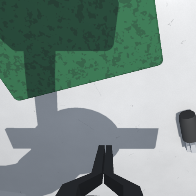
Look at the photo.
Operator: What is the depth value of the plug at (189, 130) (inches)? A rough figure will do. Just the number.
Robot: 6
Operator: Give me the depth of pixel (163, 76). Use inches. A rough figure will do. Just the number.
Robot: 5
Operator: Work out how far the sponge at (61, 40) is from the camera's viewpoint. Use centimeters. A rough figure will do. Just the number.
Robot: 10
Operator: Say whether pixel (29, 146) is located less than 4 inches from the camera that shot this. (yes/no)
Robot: no
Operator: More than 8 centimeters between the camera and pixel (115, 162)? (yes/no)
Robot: yes
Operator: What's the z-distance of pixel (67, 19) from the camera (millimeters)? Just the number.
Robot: 93
